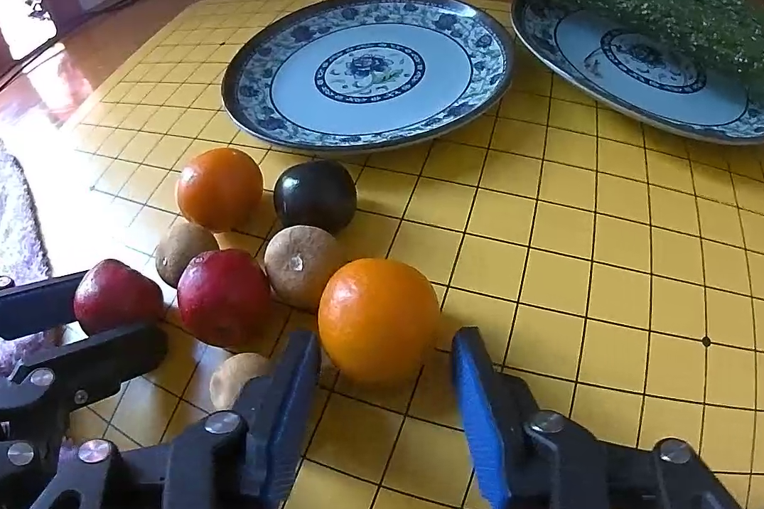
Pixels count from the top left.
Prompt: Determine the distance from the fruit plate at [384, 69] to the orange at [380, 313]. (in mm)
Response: roughly 148 mm

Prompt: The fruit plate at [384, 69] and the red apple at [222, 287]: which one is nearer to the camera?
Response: the red apple

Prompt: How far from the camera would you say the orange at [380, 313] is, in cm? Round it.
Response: roughly 11 cm

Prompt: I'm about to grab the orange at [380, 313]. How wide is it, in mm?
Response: roughly 31 mm

